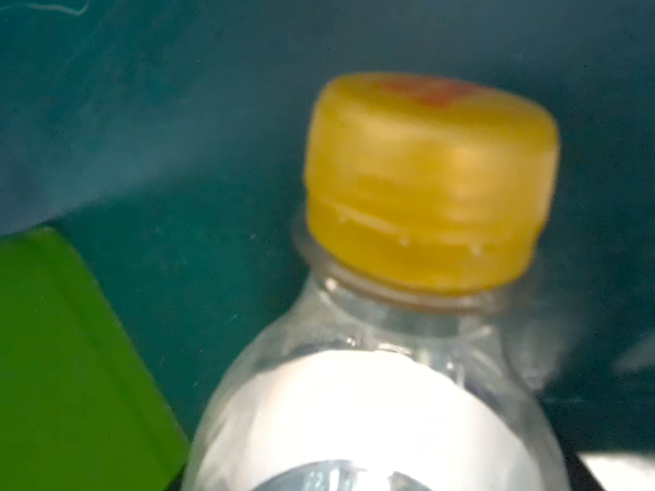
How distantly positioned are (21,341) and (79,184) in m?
0.048

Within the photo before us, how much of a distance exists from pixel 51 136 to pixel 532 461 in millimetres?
170

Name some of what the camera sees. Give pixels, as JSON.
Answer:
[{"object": "yellow-capped bottle", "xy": [376, 457]}]

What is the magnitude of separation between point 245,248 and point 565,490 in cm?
8.8

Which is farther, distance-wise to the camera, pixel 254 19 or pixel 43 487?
pixel 43 487

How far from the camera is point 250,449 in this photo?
70 mm

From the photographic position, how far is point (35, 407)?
149 millimetres

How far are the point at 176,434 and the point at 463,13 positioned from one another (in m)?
0.151

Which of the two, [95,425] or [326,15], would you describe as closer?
[326,15]

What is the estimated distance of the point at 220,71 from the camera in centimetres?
11.6

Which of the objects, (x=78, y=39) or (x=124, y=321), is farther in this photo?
(x=124, y=321)

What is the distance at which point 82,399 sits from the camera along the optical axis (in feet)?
0.516

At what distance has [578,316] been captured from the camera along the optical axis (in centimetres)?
8.6

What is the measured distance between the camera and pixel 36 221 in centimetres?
19.4

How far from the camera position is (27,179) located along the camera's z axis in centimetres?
18.7

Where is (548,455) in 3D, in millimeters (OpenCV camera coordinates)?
(32, 28, 72)

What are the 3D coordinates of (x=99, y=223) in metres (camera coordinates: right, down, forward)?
(-0.076, -0.008, 0.169)

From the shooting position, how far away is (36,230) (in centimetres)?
18.4
